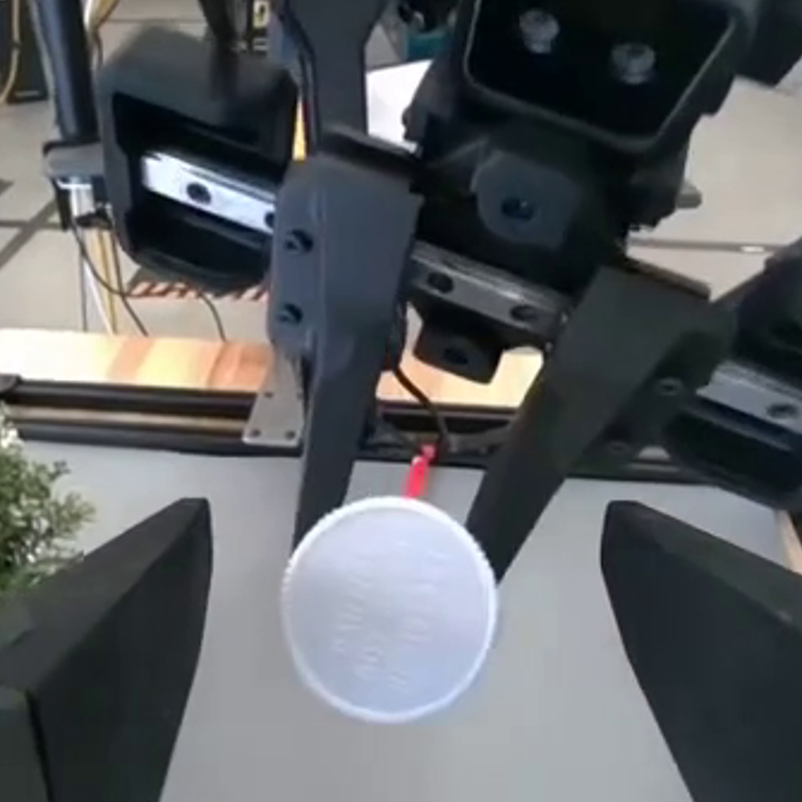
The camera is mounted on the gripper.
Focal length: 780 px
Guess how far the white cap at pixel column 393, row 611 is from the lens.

approx. 9.5 centimetres

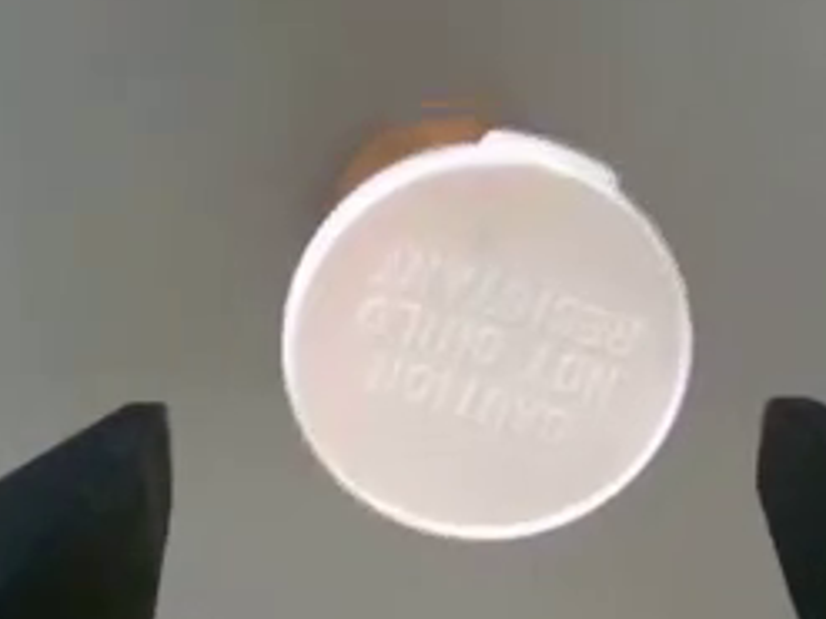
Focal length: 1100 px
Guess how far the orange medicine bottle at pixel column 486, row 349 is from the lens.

approx. 12.0 centimetres

